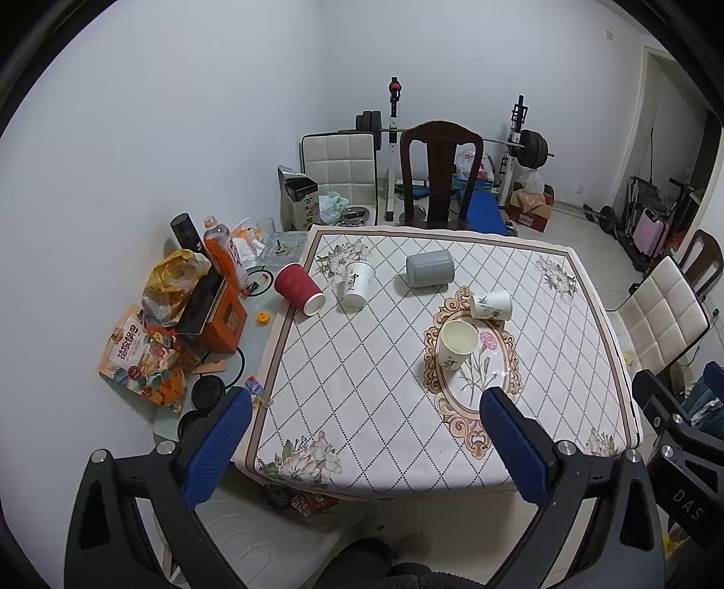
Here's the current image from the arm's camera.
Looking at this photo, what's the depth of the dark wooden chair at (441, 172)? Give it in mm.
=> It's roughly 1194 mm from the lens.
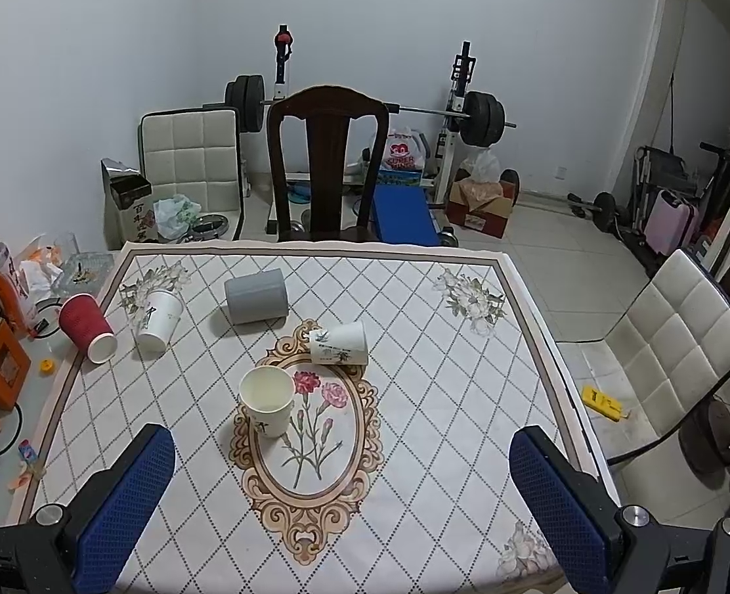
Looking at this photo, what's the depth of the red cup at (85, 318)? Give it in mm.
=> It's roughly 550 mm from the lens.
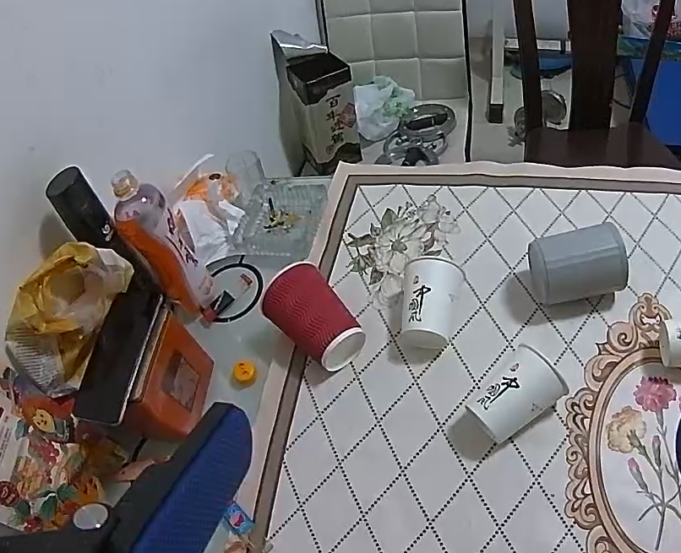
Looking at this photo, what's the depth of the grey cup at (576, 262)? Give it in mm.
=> It's roughly 510 mm from the lens.
